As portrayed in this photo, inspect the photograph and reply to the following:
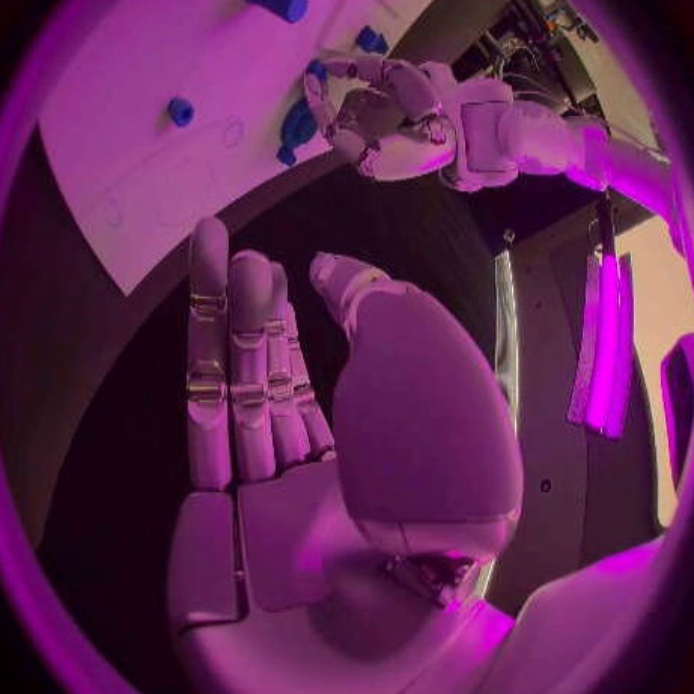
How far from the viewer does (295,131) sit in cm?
18.4

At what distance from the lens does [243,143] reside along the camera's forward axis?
14.8 cm

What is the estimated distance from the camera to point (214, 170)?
0.144 metres

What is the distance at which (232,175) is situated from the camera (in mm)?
171

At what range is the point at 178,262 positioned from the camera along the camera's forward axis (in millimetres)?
193

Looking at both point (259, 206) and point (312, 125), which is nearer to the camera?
point (312, 125)

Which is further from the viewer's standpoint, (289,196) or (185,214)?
(289,196)

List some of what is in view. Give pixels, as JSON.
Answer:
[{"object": "board", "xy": [121, 116]}]

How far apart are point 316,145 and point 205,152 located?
220 mm

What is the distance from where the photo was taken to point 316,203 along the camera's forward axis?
0.418 meters

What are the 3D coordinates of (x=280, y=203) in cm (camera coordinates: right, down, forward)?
(-12.9, -22.6, 34.6)

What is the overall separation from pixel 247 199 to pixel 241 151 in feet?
0.379

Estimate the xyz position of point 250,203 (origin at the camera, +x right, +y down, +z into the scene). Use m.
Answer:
(-0.156, -0.186, 0.274)

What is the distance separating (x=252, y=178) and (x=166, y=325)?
0.199 metres

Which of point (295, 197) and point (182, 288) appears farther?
point (295, 197)

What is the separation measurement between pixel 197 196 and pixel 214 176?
0.077ft

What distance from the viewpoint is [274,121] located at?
156 mm

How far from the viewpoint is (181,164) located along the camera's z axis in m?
0.103
